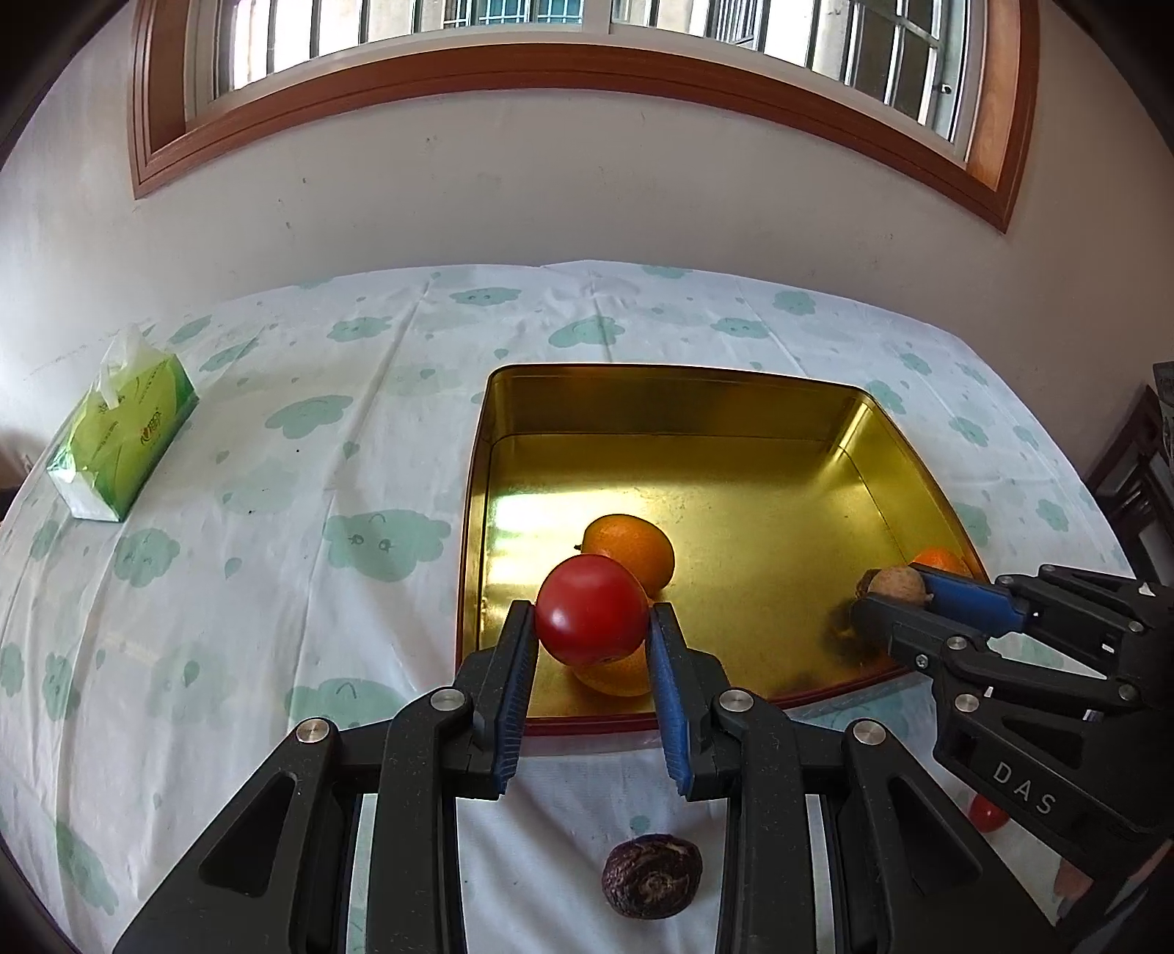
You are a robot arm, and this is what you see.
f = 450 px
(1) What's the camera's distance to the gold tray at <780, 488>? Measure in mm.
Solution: approx. 251 millimetres
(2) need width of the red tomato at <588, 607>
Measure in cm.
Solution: approx. 2.9 centimetres
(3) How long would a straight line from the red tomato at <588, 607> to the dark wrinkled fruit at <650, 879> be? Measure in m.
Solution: approx. 0.095 metres
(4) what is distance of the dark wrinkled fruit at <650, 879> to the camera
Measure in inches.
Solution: approx. 4.1 inches
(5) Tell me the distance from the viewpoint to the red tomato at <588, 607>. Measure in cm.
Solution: approx. 10.8 centimetres
